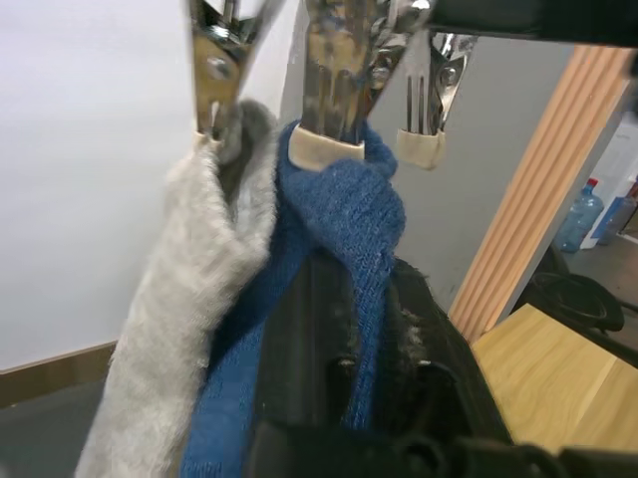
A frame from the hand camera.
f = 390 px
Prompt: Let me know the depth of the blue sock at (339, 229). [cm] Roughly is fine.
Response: Estimated at 7 centimeters.

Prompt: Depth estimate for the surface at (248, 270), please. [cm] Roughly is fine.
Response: Its depth is about 8 centimeters.

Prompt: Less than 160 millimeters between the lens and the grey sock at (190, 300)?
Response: yes

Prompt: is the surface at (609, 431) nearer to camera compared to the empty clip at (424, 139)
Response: no

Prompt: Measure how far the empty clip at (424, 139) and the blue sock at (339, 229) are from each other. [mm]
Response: Just about 101 millimeters.

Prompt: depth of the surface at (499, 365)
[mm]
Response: Its depth is about 358 millimeters.

